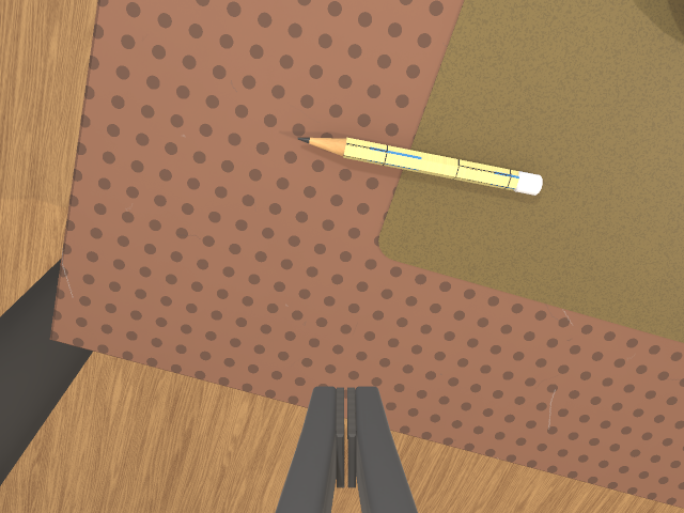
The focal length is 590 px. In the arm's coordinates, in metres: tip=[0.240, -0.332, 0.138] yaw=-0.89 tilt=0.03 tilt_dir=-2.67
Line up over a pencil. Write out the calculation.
Pencil: at (430, 164)
Where the gripper would land: (347, 190)
Offset right in the image ≈ 0.044 m
Offset up in the image ≈ 0.018 m
Image right, in the arm's axes = (cos(yaw), sin(yaw)) = (cos(-0.89), sin(-0.89)) = (0.629, -0.777)
Image up, in the arm's axes = (-sin(yaw), cos(yaw)) = (0.777, 0.629)
Move = offset right × image right + offset up × image up = 0.044 × (0.629, -0.777) + 0.018 × (0.777, 0.629) = (0.042, -0.023) m
Goal = tip + move = (0.240, -0.332) + (0.042, -0.023) = (0.282, -0.355) m
Length of the move = √(0.042² + (-0.023)²) = 0.048 m
Already lined up (within 0.02 m)? 0.048 ≥ 0.02, so no
